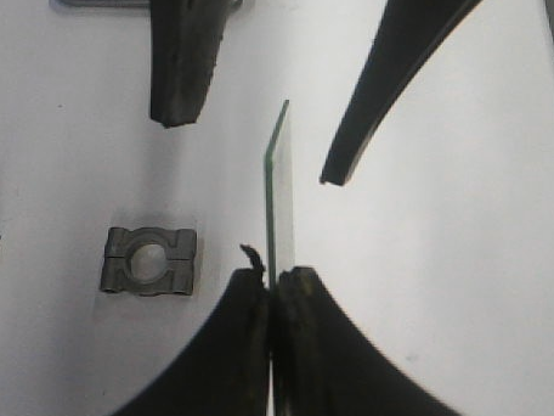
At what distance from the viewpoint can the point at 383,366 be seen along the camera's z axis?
3.33 inches

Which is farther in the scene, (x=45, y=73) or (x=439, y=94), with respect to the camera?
(x=45, y=73)

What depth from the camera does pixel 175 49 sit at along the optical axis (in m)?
0.148

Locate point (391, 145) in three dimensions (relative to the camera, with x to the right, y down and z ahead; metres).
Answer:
(0.073, -0.040, 0.378)

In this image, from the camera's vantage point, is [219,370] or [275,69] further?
[275,69]

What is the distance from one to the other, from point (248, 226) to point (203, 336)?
268mm

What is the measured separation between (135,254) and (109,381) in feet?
0.234

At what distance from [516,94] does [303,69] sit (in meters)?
0.140

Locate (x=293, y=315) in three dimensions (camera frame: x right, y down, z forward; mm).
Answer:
(3, 18, 103)

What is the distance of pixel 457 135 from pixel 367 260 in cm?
10.2

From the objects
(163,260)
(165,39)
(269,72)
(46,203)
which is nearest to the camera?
(165,39)

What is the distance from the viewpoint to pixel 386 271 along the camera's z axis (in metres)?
0.348

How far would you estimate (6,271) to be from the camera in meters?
0.363

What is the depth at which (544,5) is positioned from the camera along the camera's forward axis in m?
0.412

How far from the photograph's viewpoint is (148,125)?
15.57 inches

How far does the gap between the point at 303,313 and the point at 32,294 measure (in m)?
0.296

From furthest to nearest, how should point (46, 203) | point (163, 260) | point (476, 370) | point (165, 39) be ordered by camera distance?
1. point (46, 203)
2. point (163, 260)
3. point (476, 370)
4. point (165, 39)

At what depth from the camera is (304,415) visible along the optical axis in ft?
0.277

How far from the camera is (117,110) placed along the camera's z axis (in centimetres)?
40.2

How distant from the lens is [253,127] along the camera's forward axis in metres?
0.390

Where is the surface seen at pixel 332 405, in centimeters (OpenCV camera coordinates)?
(0.6, 2.3, 7.2)

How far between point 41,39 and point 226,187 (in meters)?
0.185

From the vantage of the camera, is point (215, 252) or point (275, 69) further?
point (275, 69)
